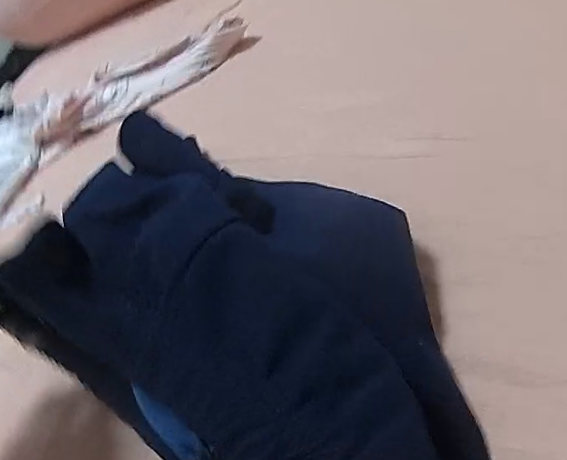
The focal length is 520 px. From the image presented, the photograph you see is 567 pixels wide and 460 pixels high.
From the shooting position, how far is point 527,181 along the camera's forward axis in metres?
0.234

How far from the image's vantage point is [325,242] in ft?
0.638

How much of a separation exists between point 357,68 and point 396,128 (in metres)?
0.096

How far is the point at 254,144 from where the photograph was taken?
14.33 inches

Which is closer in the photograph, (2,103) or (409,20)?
(409,20)

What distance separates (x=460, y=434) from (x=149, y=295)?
0.121 m

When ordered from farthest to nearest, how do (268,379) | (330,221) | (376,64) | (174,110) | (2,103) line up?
(2,103) > (174,110) > (376,64) > (330,221) > (268,379)

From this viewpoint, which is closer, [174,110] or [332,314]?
[332,314]

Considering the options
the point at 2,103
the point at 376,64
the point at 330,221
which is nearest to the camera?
the point at 330,221

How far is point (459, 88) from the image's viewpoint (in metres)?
0.309

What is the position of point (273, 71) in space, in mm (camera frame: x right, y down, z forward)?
(-14, -138, 436)

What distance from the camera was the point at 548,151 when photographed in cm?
24.1

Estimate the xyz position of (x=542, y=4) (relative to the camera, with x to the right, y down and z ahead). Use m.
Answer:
(0.188, -0.194, 0.352)

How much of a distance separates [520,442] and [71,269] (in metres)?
0.190

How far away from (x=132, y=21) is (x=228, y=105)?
1.916ft

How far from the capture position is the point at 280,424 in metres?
0.151

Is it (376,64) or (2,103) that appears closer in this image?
(376,64)

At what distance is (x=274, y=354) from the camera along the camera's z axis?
16.3 centimetres

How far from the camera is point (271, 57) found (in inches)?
18.15

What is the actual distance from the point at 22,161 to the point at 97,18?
0.525m

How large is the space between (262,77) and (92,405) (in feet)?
0.965

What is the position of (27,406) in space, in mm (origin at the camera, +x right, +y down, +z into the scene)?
(-178, 103, 304)

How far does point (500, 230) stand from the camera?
222 mm
